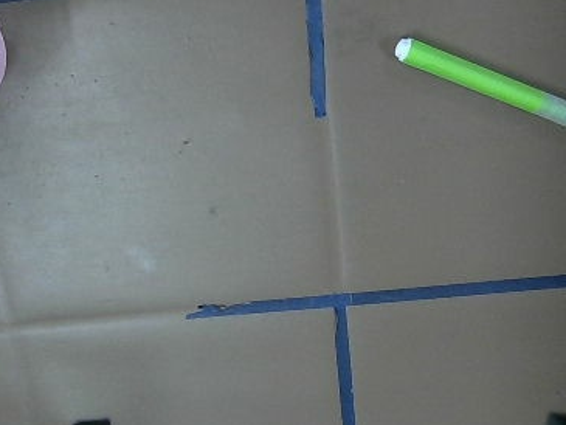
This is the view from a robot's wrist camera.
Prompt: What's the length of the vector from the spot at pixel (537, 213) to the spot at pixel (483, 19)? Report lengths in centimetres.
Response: 14.0

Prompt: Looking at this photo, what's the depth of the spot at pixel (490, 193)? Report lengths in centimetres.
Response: 48.8

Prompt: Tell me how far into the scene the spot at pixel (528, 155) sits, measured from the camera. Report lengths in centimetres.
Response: 47.7

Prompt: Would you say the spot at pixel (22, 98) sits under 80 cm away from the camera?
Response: Yes

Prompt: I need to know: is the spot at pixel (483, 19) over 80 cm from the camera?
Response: No

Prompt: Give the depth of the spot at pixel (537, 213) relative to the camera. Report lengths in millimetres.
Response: 493

